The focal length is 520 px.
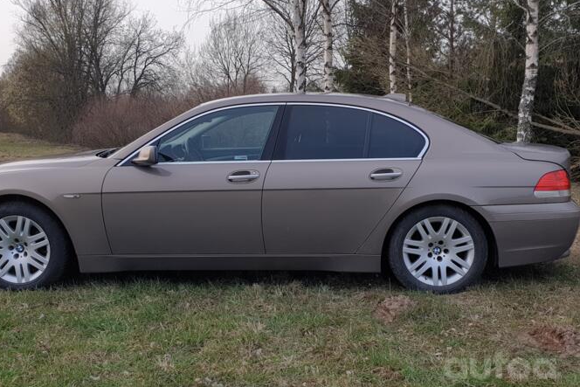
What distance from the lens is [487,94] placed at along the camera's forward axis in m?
12.4

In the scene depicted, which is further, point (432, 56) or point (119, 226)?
point (432, 56)

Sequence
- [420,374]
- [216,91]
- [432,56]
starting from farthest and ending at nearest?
1. [216,91]
2. [432,56]
3. [420,374]

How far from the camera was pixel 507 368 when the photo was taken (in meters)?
2.77

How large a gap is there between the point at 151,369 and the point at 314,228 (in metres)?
1.49

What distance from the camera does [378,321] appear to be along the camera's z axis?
11.0ft

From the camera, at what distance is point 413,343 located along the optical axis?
120 inches

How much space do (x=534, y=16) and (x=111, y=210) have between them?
8244mm

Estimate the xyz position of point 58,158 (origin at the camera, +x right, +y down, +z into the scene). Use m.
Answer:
(-1.90, -0.29, 4.23)

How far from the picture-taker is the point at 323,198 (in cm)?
368

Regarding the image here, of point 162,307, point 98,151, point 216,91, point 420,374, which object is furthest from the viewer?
point 216,91

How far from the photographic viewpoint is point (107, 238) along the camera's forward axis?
3.83m

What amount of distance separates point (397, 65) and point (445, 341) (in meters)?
11.7

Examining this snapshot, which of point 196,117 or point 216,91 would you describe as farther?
point 216,91

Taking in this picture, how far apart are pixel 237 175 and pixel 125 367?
150 centimetres

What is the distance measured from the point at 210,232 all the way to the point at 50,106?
34.3m

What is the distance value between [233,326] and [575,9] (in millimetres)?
11318

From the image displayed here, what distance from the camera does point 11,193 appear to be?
3.88 metres

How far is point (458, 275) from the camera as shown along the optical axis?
3.79 m

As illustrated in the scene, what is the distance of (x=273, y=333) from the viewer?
3.20 m

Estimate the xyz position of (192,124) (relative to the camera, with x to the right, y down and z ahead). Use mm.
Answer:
(-742, -526, 3936)

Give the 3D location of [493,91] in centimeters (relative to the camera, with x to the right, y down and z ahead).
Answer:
(486, -245, 1234)

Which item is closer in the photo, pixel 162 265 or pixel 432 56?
pixel 162 265
